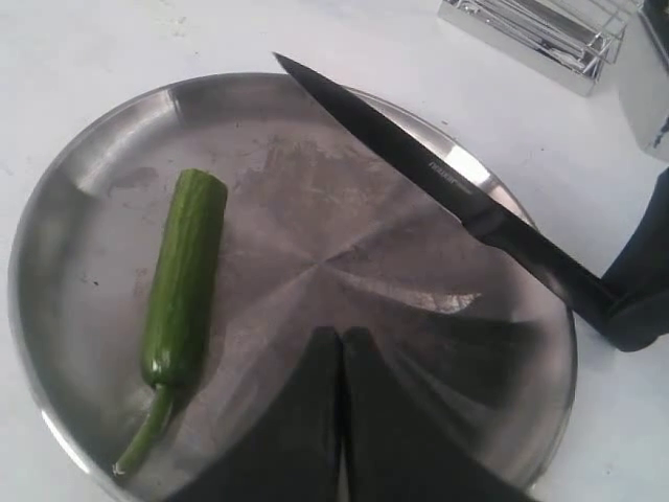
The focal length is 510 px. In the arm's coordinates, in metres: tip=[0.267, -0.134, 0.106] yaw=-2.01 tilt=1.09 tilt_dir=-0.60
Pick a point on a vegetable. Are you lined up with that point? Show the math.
Vegetable: pixel (183, 276)
Going straight down, the gripper lands at: (266, 472)
Offset right in the image ≈ -0.042 m
Offset up in the image ≈ 0.068 m
Image right, in the arm's axes = (cos(yaw), sin(yaw)) = (cos(-2.01), sin(-2.01)) = (-0.425, -0.905)
Image up, in the arm's axes = (-sin(yaw), cos(yaw)) = (0.905, -0.425)
Move = offset right · image right + offset up · image up = -0.042 · (-0.425, -0.905) + 0.068 · (0.905, -0.425) = (0.079, 0.009) m
Goal = tip + move = (0.267, -0.134) + (0.079, 0.009) = (0.346, -0.125) m
Distance to move = √(0.079² + 0.009²) = 0.080 m
Lined up (within 0.02 m)? 0.080 ≥ 0.02, so no
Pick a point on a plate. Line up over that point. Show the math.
Plate: pixel (63, 209)
Going straight down, the gripper lands at: (266, 472)
Offset right in the image ≈ -0.098 m
Offset up in the image ≈ 0.100 m
Image right, in the arm's axes = (cos(yaw), sin(yaw)) = (cos(-2.01), sin(-2.01)) = (-0.425, -0.905)
Image up, in the arm's axes = (-sin(yaw), cos(yaw)) = (0.905, -0.425)
Move = offset right · image right + offset up · image up = -0.098 · (-0.425, -0.905) + 0.100 · (0.905, -0.425) = (0.132, 0.046) m
Goal = tip + move = (0.267, -0.134) + (0.132, 0.046) = (0.399, -0.088) m
Distance to move = √(0.132² + 0.046²) = 0.140 m
Lined up before moving (within 0.02 m)? 0.140 ≥ 0.02, so no
